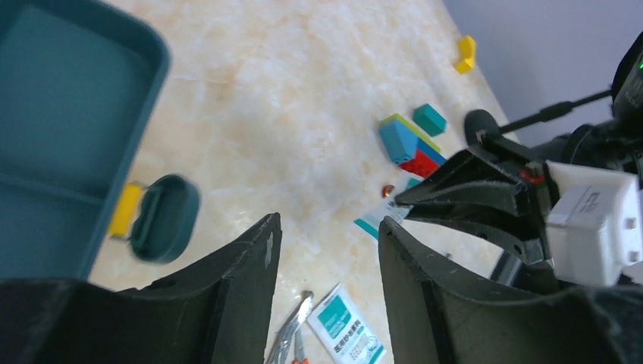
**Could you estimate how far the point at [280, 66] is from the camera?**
399mm

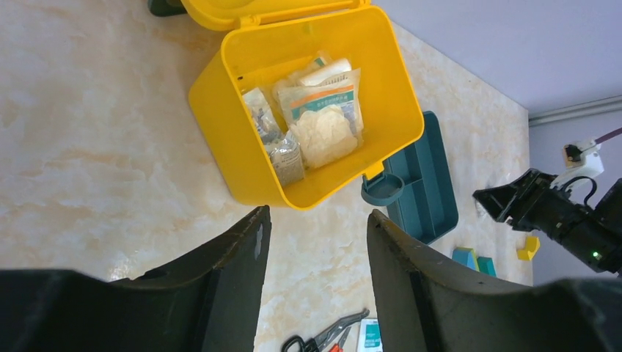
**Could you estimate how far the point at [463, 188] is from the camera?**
650mm

